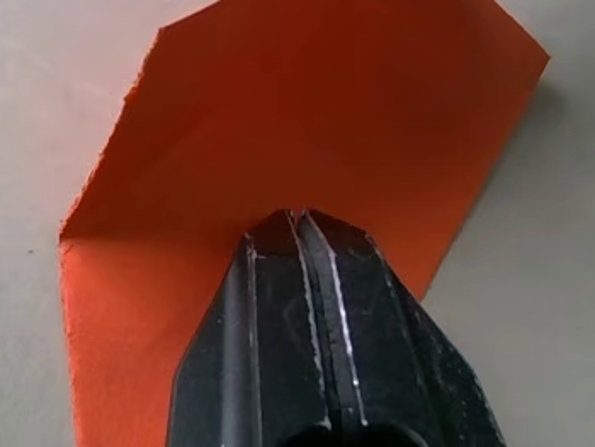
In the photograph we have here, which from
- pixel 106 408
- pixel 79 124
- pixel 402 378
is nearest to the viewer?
pixel 402 378

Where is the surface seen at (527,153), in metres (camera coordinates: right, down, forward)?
(0.043, -0.013, 0.129)

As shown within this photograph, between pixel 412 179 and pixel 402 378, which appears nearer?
pixel 402 378

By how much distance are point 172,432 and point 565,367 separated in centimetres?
6.5

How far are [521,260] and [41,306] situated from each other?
0.076 meters

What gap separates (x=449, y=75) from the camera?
129mm

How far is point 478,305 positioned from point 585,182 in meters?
0.039

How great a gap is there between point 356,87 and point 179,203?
4.1 centimetres

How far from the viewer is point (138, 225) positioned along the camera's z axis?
9.6 centimetres

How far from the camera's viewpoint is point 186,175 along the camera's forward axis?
0.102 meters

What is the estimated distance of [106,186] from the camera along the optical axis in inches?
3.75

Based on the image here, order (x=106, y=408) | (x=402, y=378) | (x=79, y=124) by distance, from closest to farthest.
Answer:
(x=402, y=378)
(x=106, y=408)
(x=79, y=124)

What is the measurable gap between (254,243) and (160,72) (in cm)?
2.8

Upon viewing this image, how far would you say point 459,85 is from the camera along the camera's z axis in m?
0.129

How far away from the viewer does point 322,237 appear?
0.267 feet

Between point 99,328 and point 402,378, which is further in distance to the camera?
point 99,328

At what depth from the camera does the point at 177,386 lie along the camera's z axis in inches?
2.78

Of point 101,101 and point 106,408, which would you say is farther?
point 101,101

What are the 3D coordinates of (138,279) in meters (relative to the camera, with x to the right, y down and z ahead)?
(-0.022, 0.008, 0.092)

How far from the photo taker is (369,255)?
0.076 metres

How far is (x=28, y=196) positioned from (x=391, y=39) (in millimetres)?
73

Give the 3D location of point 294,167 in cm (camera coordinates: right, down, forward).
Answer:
(-0.1, -0.9, 10.9)

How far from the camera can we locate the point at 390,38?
12.7cm
